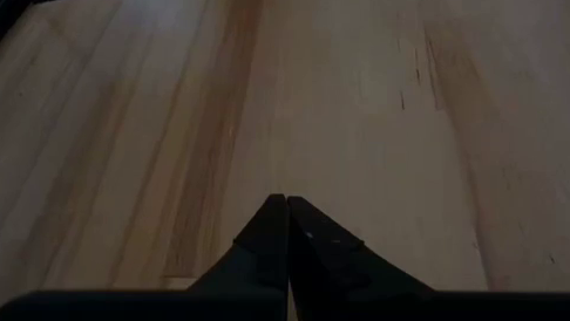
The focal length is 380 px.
How far from the camera would you say the spot at (486, 59) is, in centimetres? Spell it out. twenty-one centimetres
What distance separates the spot at (465, 245) from the camera, in centimetres? Spell it out. sixteen centimetres
Give me the difference in range between the spot at (287, 141) and the spot at (529, 239), the first being farther. I need it in centimetres. Spell it out. five centimetres
Where along the depth axis is the spot at (95, 8), counting from the camera, in centimetres? Spell it out. thirty-five centimetres
What is the distance between the camera and the spot at (554, 123), in centimetres? Spell it out. eighteen centimetres
